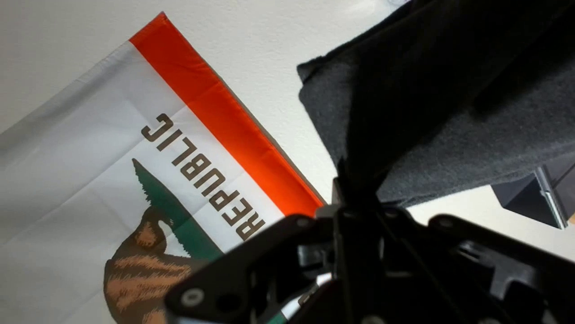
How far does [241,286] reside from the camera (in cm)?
9.6

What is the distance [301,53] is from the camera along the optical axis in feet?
3.23

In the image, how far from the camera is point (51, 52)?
0.86 meters

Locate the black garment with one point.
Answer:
(426,99)

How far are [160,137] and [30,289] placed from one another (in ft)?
1.72

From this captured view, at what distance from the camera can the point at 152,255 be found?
0.92 m

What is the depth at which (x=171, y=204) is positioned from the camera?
921mm

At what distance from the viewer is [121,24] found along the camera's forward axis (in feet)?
2.90

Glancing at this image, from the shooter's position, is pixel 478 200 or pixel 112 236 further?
pixel 478 200

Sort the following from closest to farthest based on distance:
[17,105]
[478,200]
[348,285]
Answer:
[348,285] → [17,105] → [478,200]

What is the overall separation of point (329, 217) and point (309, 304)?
46mm

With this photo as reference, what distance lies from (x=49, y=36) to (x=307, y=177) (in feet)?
2.58

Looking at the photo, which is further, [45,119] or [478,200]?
[478,200]

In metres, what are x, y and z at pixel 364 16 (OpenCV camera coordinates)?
(0.229, -0.449, 1.016)

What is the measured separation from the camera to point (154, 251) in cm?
91.6

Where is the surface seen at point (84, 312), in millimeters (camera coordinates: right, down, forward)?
(-556, 404, 893)

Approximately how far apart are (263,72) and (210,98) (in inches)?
6.69

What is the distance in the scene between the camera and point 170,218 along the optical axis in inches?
36.29
